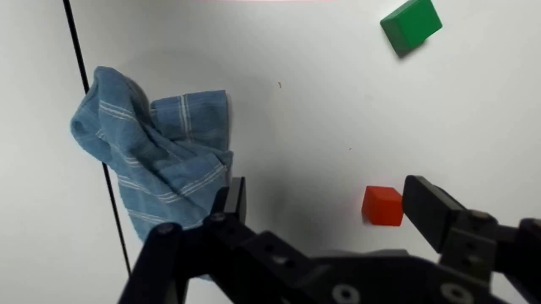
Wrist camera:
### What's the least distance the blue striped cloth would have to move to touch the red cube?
0.23 m.

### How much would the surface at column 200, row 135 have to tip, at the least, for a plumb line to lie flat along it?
75 degrees.

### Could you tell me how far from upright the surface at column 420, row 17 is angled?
89 degrees.

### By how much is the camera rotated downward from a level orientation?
73 degrees.

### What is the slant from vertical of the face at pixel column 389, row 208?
87 degrees.

